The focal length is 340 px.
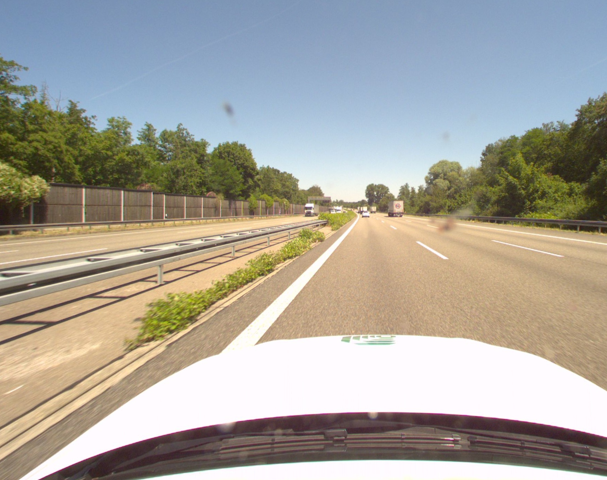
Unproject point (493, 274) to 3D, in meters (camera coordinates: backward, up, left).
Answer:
(-7.21, -0.82, -4.39)

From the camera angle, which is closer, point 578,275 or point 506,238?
point 578,275

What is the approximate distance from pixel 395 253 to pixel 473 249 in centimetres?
306

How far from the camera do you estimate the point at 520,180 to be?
3280 centimetres

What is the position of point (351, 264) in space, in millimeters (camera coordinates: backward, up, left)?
(-9740, -679, -1444)

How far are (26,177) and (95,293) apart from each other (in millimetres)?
28777

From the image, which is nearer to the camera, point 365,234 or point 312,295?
point 312,295

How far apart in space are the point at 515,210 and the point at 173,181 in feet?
146

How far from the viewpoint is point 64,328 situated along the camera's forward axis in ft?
17.1

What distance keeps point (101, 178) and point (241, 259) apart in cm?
3035

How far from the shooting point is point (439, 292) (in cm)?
595

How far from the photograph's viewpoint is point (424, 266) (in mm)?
8645

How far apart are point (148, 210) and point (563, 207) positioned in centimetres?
4290

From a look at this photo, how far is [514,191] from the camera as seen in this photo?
35.4 m

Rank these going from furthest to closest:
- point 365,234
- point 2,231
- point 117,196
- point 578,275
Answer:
1. point 117,196
2. point 2,231
3. point 365,234
4. point 578,275

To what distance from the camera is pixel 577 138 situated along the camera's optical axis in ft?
157

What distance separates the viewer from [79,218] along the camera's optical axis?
32.4 meters

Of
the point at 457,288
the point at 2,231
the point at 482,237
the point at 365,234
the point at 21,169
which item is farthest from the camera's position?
the point at 21,169

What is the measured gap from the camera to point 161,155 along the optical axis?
5941 cm

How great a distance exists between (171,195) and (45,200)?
16642mm

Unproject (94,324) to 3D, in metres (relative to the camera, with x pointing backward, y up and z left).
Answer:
(-5.33, -1.11, 2.76)

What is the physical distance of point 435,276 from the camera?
7.43 metres

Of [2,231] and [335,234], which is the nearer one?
[335,234]
